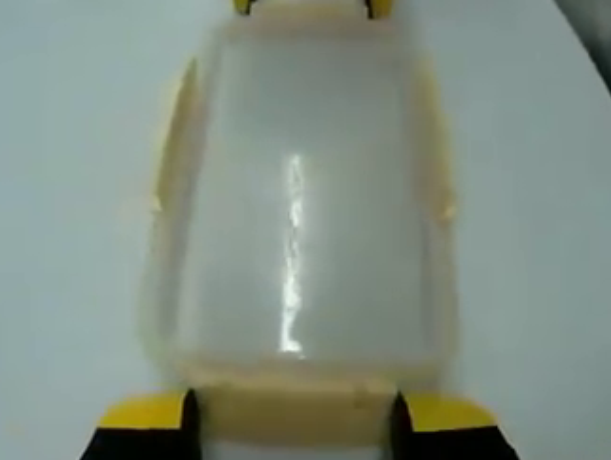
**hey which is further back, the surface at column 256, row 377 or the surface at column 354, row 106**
The more distant is the surface at column 354, row 106.

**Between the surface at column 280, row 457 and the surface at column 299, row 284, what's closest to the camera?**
The surface at column 280, row 457 is closest.

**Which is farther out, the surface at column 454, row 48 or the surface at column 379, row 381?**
The surface at column 454, row 48 is deeper.

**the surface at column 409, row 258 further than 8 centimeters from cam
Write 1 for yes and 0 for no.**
1

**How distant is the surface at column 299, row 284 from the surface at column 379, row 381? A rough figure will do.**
It comes to 4 centimeters.

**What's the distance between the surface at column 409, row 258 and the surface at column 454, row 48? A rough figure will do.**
About 13 centimeters, straight-line.

